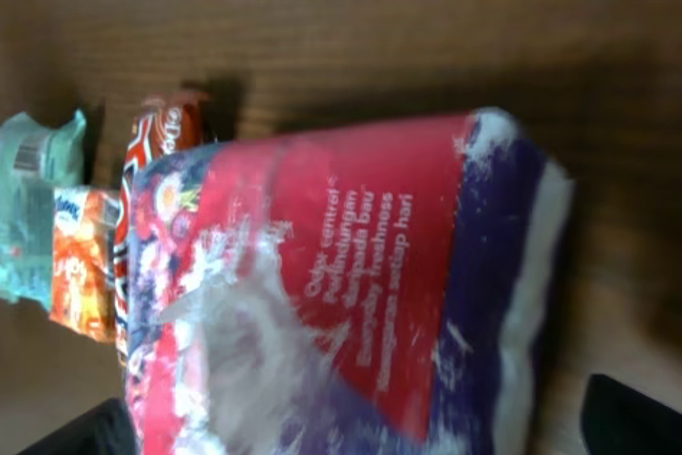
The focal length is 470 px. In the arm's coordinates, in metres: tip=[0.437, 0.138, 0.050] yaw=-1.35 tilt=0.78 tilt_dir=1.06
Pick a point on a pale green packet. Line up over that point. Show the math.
Pale green packet: pixel (29, 153)
Spot straight below the gripper: (342, 428)
Error right in the picture: about -0.232 m
Error up in the picture: about 0.099 m
Picture right, in the arm's axes = (cos(yaw), sin(yaw)) = (cos(-1.35), sin(-1.35)) = (0.219, -0.976)
Picture up, in the arm's axes = (-sin(yaw), cos(yaw)) = (0.976, 0.219)
Move = error right * picture right + error up * picture up = -0.232 * (0.219, -0.976) + 0.099 * (0.976, 0.219) = (0.046, 0.248) m
Goal = tip + move = (0.437, 0.138) + (0.046, 0.248) = (0.483, 0.386) m
Distance to move = sqrt(0.046^2 + 0.248^2) = 0.252 m
Lined up before moving (within 0.02 m)? 0.252 >= 0.02, so no
